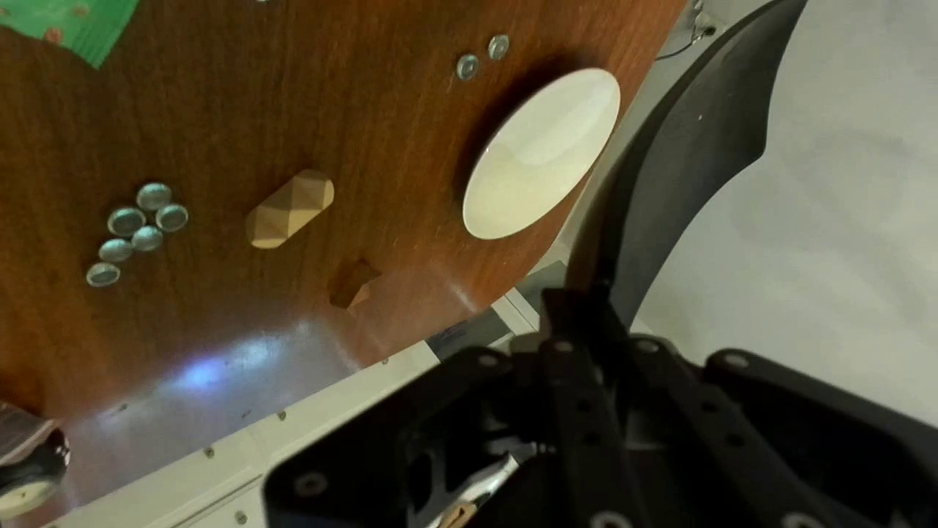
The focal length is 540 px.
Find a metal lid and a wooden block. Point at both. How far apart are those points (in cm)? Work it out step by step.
Metal lid: at (128, 218), depth ≈ 34.3 cm
Wooden block: at (304, 196), depth ≈ 40.5 cm
Offset in the image plane ≈ 9.5 cm
Depth offset = 40.5 - 34.3 = 6.2 cm
Distance = √(offset in the image plane² + depth offset²) = √(9.5² + 6.2²) = 11.3 cm
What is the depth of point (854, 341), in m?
1.901
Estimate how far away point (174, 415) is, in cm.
53.7
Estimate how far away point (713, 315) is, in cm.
222.6
